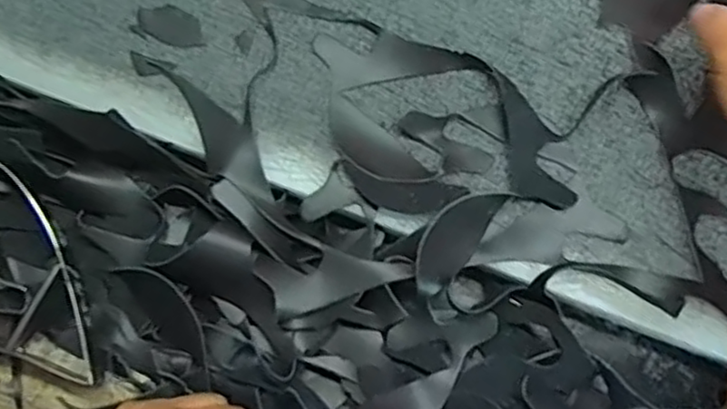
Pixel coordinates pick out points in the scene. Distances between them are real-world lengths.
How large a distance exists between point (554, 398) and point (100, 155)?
1.176 feet

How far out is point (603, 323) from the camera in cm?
46.4

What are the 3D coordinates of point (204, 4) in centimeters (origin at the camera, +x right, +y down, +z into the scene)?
(-11.2, -14.2, 47.6)

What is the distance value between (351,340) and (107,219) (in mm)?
187

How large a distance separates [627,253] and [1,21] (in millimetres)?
452

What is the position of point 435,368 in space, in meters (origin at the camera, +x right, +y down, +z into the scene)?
(0.046, 0.103, 0.445)

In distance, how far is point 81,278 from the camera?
45.8cm

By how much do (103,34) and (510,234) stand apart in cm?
30.9

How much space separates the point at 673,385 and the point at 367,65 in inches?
11.49

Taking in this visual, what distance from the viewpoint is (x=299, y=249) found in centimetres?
46.1

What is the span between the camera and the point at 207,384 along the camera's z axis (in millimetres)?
440

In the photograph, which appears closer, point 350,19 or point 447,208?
point 447,208

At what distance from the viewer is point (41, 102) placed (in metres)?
0.453

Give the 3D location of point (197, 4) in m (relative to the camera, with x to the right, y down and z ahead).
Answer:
(-0.117, -0.142, 0.477)

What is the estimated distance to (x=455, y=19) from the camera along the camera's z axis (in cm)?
46.9

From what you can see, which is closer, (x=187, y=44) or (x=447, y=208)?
(x=447, y=208)

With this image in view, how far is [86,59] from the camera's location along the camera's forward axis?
0.472m

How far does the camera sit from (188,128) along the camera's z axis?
1.520ft

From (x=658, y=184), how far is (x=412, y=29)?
0.192 metres

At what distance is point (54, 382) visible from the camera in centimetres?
45.2
